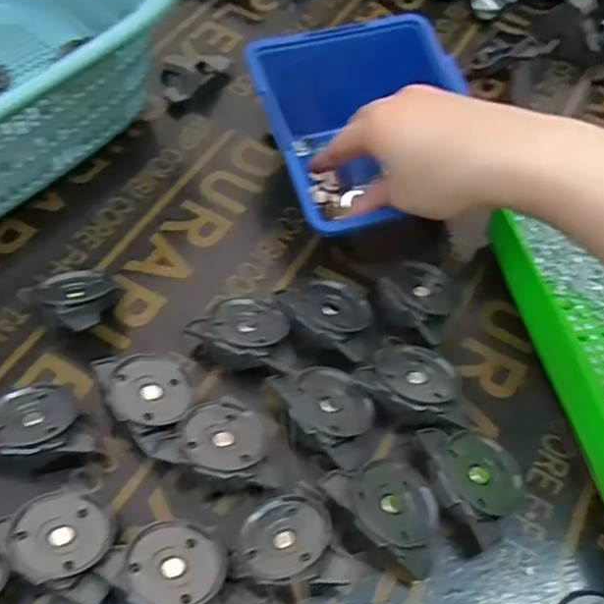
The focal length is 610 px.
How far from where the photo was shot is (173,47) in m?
0.497

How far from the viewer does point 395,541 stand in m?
0.263

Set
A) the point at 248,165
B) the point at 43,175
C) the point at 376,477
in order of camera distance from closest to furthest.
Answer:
the point at 376,477 → the point at 43,175 → the point at 248,165

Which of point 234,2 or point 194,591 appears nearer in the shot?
point 194,591

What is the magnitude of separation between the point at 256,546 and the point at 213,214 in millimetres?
213

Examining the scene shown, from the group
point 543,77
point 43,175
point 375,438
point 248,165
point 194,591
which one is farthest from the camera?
point 543,77

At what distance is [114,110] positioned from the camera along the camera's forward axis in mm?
392

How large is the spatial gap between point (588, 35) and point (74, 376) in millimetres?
447

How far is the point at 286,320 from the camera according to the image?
0.331m

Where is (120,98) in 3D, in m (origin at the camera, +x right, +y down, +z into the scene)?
(-0.113, -0.125, 0.390)

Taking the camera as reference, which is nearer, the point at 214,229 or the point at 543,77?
the point at 214,229

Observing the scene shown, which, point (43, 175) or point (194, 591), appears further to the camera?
point (43, 175)

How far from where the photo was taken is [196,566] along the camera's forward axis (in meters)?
0.259

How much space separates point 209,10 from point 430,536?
44.5cm

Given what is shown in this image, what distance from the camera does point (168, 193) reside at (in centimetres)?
40.6

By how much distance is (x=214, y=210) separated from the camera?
0.398 m

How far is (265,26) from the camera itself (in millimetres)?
534

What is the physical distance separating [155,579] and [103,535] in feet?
0.111

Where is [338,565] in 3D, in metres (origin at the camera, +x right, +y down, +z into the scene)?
(0.016, 0.114, 0.257)

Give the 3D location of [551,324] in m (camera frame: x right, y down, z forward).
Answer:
(0.127, 0.012, 0.314)

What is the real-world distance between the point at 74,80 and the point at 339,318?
0.193 metres

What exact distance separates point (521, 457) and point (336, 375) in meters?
0.104

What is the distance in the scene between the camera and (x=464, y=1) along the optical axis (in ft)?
1.755
